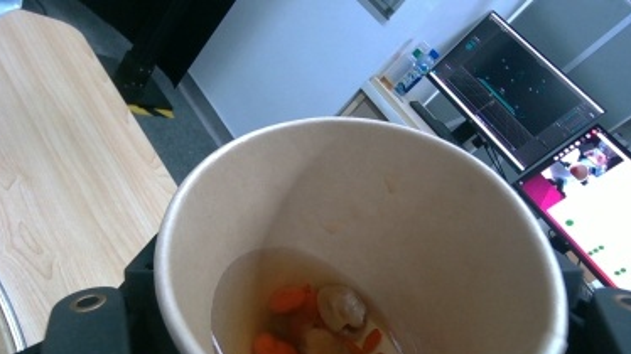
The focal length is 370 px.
Imagine someone sliding the monitor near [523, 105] over to the tan paper cup. Right or left, in the image?
Left
Direction in the image for moving the tan paper cup to the monitor? Answer up or down.
Up
i need to know: does the tan paper cup go farther from the camera or closer to the camera when it's moved to the monitor?
Farther
